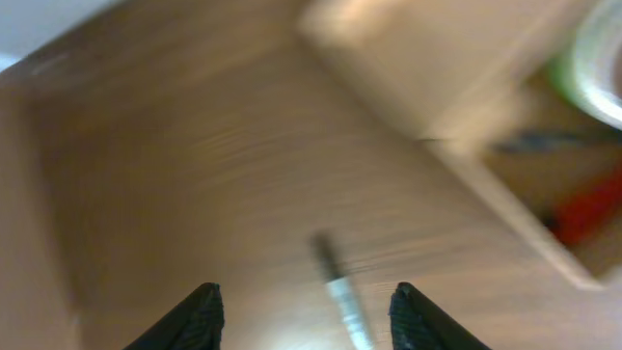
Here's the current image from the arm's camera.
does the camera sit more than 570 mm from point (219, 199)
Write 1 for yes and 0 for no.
0
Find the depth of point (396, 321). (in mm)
90 mm, roughly.
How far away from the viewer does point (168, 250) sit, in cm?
Approximately 44.3 cm.
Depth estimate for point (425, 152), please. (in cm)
31.6 cm, roughly.
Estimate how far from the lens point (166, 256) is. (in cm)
Roughly 44.5 cm from the viewpoint.
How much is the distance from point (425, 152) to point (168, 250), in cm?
It comes to 34.3 cm.
